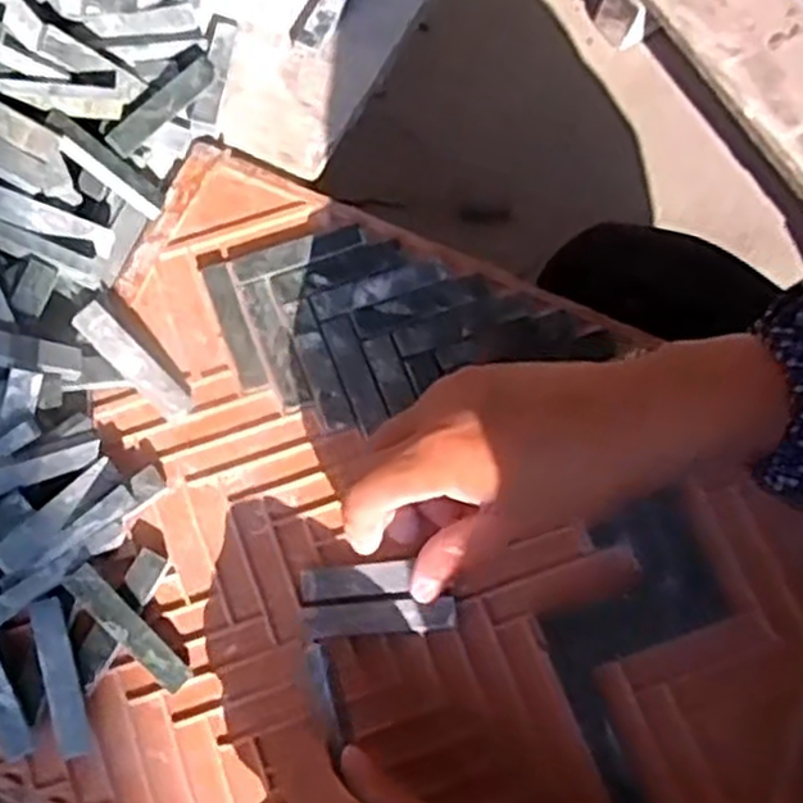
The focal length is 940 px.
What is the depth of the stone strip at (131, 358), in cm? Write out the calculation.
Edges: (81, 307), (184, 417)
Physical size ≈ 6.6 cm
Size in pixels = √((184 - 81)² + (417 - 307)²) = 151 px
Distance from the camera = focal length × physical size / size in pixels = 940 × 6.6 / 151 = 41.1 cm
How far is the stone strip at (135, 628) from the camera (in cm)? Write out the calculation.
Edges: (73, 573), (182, 686)
Physical size ≈ 6.3 cm
Size in pixels = √((182 - 73)² + (686 - 573)²) = 157 px
Distance from the camera = focal length × physical size / size in pixels = 940 × 6.3 / 157 = 37.7 cm
